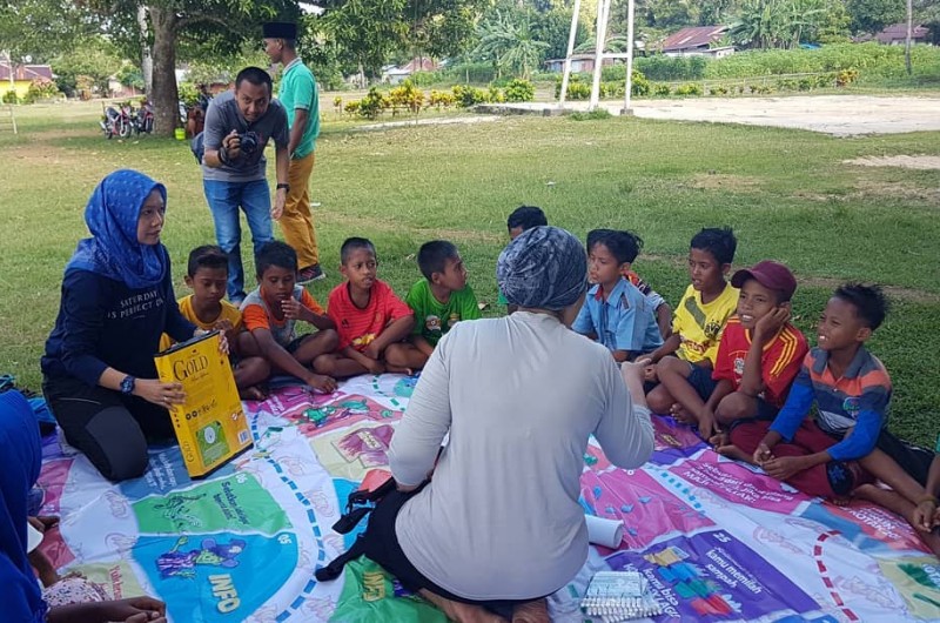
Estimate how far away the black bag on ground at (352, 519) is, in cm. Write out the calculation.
Edge pixels: (382, 482), (332, 581)
Real size ~ 38.6 cm
Size in the image = sqrt((382 - 332)**2 + (581 - 482)**2) = 111 px
Focal length ~ 770 px
Distance from the camera = focal length * real size / size in the image = 770 * 38.6 / 111 = 267.8 cm
